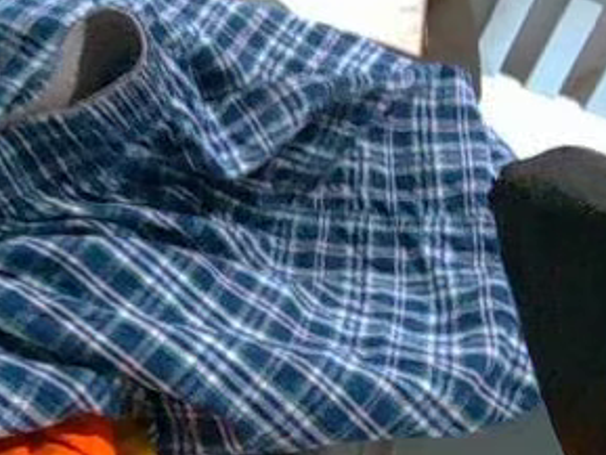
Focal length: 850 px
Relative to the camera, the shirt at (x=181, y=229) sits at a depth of 374 millimeters.
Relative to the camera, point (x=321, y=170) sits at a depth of 435 millimeters.
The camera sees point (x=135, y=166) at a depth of 361 millimeters.
